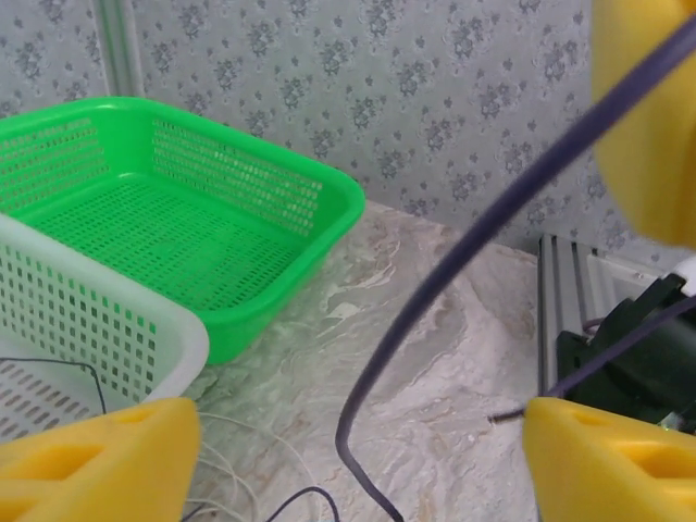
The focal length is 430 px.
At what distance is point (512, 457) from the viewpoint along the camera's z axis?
346mm

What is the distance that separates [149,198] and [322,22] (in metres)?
0.330

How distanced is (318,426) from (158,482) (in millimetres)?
276

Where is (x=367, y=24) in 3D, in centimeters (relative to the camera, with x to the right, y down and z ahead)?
(1.8, -31.4, 56.2)

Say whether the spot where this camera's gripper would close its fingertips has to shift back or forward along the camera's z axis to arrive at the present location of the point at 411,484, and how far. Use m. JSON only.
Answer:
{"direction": "forward", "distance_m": 0.223}

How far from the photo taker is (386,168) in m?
0.665

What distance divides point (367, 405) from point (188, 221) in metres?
0.306

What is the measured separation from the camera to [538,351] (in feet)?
1.452

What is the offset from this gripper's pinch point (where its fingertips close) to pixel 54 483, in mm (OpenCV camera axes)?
(-44, -4, -33)

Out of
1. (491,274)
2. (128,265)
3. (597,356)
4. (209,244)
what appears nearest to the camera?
(597,356)

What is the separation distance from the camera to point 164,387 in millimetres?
229

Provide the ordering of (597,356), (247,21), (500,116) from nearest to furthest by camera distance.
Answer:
(597,356)
(500,116)
(247,21)

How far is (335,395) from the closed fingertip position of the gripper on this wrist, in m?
0.283

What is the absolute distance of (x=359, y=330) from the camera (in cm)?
42.6

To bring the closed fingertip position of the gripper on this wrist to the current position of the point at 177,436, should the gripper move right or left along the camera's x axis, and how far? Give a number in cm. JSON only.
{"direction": "left", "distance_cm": 3.7}

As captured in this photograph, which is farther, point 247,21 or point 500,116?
point 247,21

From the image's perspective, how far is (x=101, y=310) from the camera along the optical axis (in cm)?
29.0

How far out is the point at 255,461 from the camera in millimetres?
310

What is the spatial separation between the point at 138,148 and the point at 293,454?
43.7 centimetres

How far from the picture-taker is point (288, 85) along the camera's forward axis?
0.643 meters

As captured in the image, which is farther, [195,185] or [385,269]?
[195,185]

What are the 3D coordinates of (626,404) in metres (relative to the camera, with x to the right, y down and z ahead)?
(0.213, 0.111, 0.329)

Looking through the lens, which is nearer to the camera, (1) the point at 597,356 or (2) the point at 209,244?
(1) the point at 597,356

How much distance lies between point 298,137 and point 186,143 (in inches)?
8.14

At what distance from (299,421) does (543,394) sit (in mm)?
230

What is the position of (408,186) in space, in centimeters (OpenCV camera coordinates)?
(8.6, -11.8, 67.0)

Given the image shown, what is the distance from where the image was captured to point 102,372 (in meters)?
0.313
